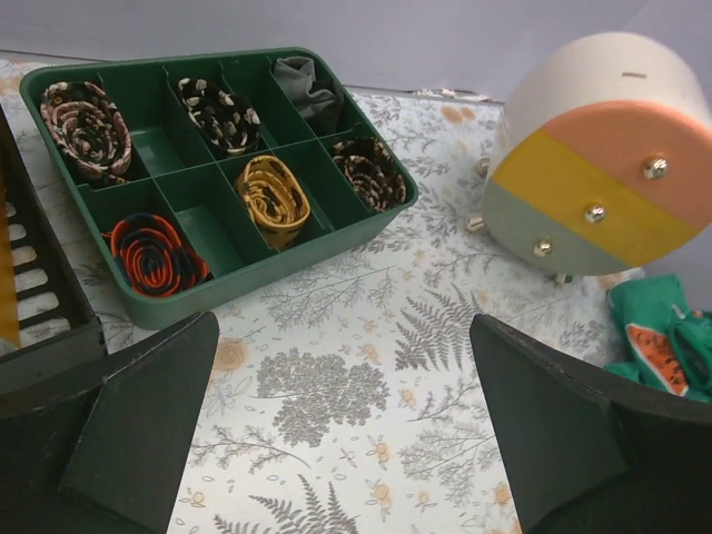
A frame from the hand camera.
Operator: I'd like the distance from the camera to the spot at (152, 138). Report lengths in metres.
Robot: 0.459 metres.
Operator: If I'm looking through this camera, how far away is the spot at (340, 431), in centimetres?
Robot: 39.7 centimetres.
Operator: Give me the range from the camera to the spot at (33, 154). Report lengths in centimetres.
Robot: 40.6 centimetres.
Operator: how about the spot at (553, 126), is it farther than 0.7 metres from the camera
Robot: Nope.
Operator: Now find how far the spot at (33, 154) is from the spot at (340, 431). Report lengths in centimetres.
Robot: 38.7 centimetres.
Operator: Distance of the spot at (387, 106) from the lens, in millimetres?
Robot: 657 millimetres.
